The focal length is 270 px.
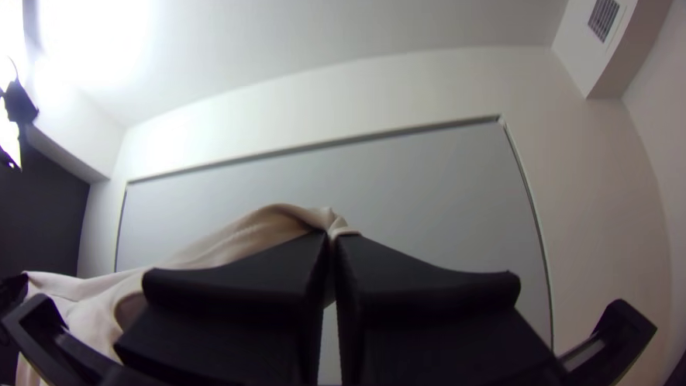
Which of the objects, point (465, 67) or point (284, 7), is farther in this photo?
point (465, 67)

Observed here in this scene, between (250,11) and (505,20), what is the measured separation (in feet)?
3.73

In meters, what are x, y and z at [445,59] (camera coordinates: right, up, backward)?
(0.478, 0.600, -1.045)

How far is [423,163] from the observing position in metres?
0.90

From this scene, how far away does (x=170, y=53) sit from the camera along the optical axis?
91.5cm

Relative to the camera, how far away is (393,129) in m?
0.95

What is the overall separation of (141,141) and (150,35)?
0.64 metres

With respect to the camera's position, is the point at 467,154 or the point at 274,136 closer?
the point at 467,154

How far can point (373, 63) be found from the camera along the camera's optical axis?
1.09 metres

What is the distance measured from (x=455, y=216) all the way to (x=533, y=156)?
0.43 meters

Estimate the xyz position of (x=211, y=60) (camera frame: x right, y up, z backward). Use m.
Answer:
(-0.605, 0.597, -1.000)

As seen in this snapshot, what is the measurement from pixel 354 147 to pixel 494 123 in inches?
22.65

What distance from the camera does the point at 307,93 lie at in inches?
42.56

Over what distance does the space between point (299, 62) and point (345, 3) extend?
35.4cm

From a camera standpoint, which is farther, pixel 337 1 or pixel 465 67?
pixel 465 67

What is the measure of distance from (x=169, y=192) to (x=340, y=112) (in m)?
0.84

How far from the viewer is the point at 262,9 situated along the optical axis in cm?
81.9

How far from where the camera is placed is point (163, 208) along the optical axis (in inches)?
39.39

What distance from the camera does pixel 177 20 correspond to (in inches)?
30.33

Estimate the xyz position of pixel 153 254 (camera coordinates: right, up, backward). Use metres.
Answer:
(-0.815, -0.294, -0.927)

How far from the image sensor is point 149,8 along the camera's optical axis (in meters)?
0.67
